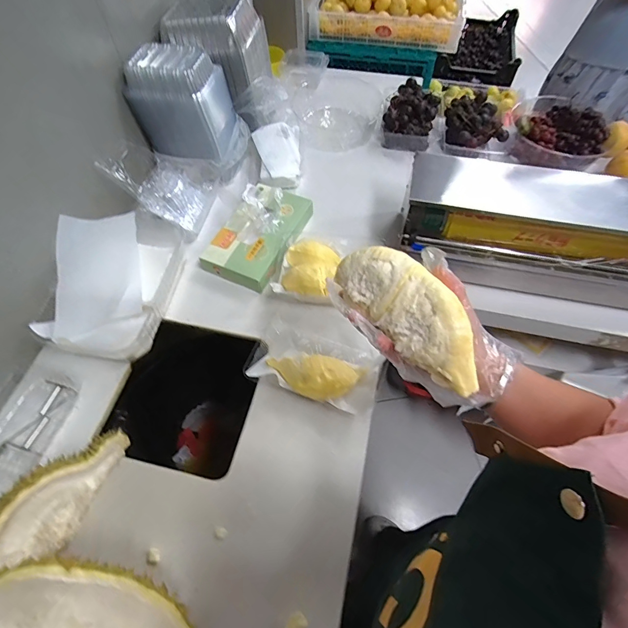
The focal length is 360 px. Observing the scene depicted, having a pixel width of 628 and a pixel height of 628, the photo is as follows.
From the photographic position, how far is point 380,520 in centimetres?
120.1

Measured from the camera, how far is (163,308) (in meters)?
0.670

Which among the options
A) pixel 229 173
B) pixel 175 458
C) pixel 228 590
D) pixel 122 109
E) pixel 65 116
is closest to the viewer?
pixel 228 590

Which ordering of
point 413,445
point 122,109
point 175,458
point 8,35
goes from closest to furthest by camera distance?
point 8,35 → point 122,109 → point 175,458 → point 413,445

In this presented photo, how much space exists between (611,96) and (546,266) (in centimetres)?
73.5

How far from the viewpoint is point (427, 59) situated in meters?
1.075

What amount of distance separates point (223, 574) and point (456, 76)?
1858mm

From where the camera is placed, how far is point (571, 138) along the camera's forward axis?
2.768 feet

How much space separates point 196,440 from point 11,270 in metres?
0.761

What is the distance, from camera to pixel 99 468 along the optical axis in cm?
53.8

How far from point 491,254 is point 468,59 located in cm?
137.6

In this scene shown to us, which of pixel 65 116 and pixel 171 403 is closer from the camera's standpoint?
pixel 65 116

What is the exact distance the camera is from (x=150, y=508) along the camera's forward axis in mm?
521

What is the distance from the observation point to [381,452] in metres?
1.310

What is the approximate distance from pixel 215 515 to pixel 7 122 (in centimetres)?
72.4

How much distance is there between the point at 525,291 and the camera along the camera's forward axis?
702 millimetres

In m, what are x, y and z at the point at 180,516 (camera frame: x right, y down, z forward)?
(-0.193, 0.292, 0.519)

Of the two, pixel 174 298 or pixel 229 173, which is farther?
pixel 229 173

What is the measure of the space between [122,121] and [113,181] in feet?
0.422

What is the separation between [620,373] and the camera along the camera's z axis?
2.429ft

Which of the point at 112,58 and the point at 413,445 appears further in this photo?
the point at 413,445

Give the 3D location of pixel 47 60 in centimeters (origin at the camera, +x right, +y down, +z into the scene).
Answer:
(-45.0, -42.8, 60.7)

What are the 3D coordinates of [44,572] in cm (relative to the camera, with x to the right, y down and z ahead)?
(-28.4, 27.3, 37.9)
